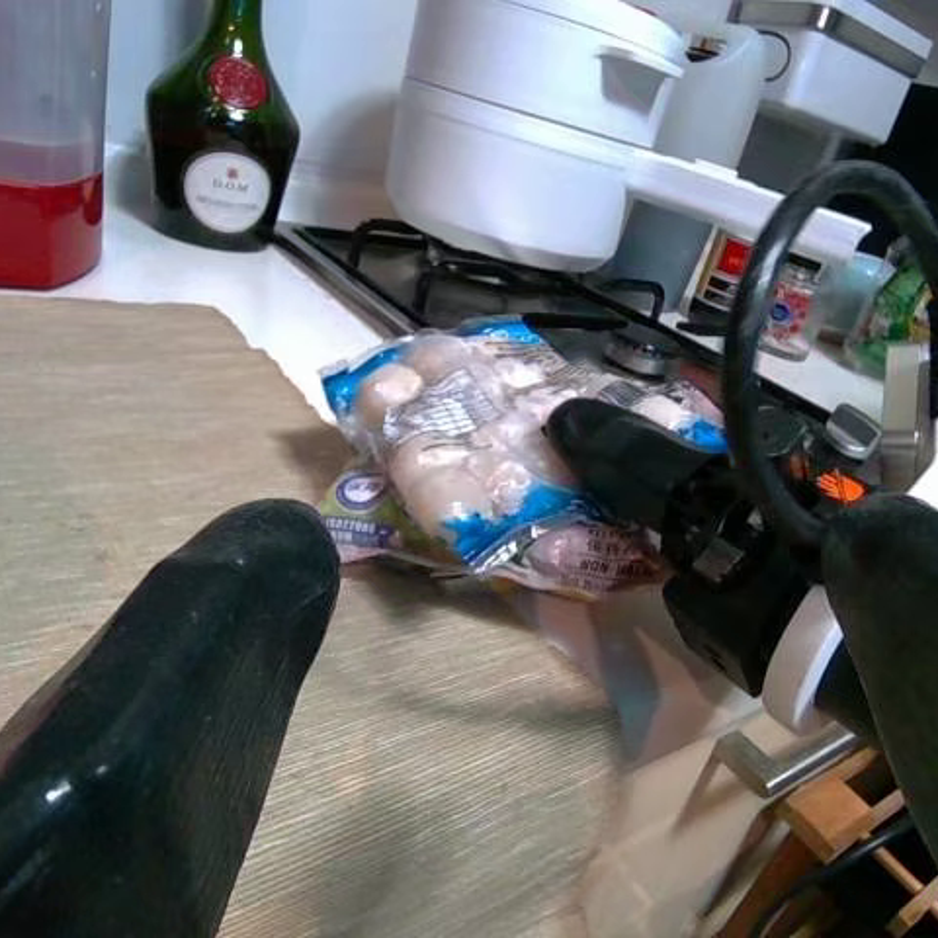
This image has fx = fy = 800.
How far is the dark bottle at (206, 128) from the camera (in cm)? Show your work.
Actual span ≈ 9.7 cm
Edge pixels: (148, 133), (296, 122)
Apparent span = sqrt((296 - 148)^2 + (133 - 122)^2) = 148 px
Distance from the camera = focal length * actual span / apparent span = 800 * 9.7 / 148 = 52.4 cm
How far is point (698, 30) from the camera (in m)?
0.68
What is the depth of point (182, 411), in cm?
32.3
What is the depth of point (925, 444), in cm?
19.7
